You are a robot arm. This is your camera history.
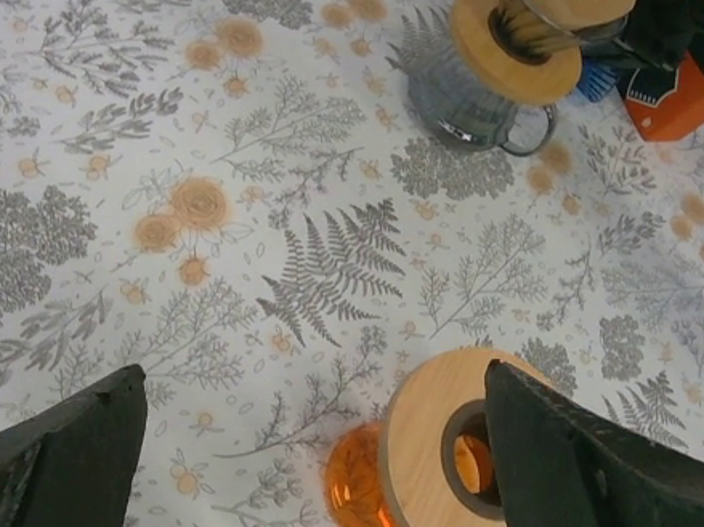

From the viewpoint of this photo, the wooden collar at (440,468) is 12.0 in away.
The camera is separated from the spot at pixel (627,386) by 22.0 in.
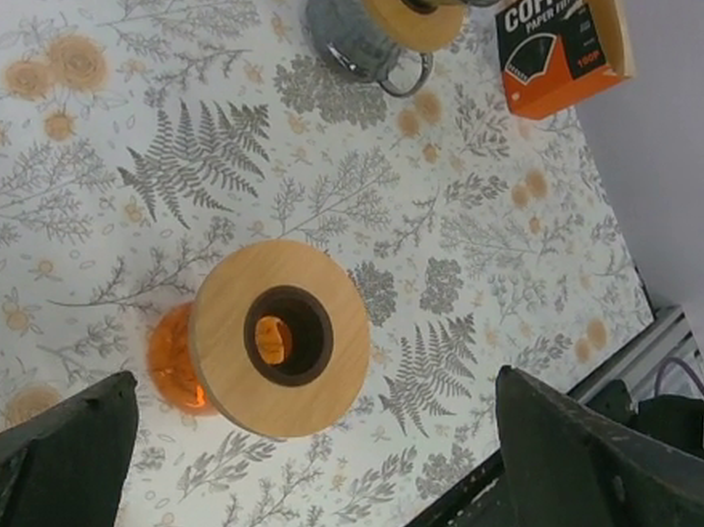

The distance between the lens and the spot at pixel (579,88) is 28.6 in.
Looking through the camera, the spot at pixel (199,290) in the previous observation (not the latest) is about 17.5 in away.
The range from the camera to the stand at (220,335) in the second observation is 13.7 in.
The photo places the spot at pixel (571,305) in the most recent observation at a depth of 30.6 in.
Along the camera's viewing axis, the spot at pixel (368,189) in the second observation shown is 24.6 in out.
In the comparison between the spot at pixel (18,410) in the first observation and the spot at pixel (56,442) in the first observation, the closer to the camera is the spot at pixel (56,442) in the first observation.
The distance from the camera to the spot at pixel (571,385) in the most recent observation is 29.4 in.
